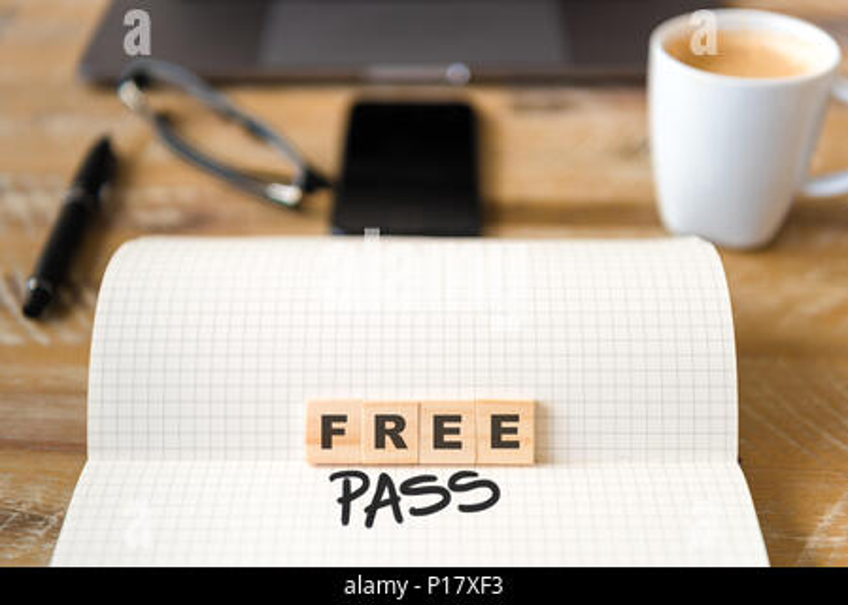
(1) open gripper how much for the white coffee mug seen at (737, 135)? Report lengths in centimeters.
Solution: 9 cm
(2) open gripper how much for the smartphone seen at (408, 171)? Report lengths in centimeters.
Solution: 7 cm
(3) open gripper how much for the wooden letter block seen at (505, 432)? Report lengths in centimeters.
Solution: 2 cm
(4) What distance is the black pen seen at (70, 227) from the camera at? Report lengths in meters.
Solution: 0.57 m
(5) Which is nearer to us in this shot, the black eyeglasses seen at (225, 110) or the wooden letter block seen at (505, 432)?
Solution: the wooden letter block
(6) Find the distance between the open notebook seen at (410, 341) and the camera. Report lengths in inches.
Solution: 18 in
